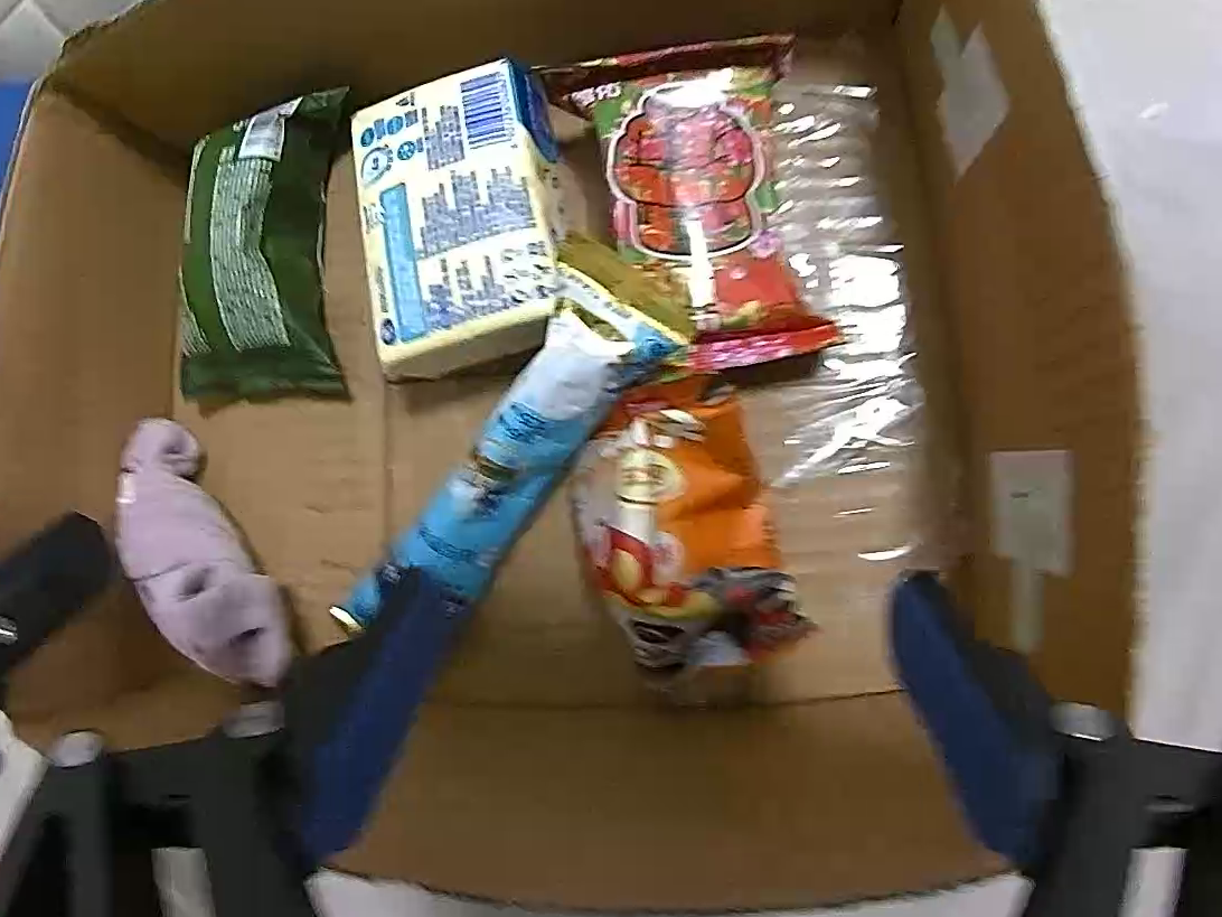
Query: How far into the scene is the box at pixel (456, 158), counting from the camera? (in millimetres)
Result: About 183 mm.
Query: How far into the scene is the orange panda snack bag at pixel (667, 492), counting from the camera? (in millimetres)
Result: About 162 mm.
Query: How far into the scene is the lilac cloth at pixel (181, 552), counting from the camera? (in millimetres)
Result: About 186 mm.
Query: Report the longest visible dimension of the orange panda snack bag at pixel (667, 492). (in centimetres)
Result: Maybe 7 cm.
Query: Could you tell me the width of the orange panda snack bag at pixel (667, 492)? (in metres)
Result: Just about 0.05 m.
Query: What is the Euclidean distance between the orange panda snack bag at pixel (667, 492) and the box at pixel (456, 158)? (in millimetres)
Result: That's roughly 111 mm.
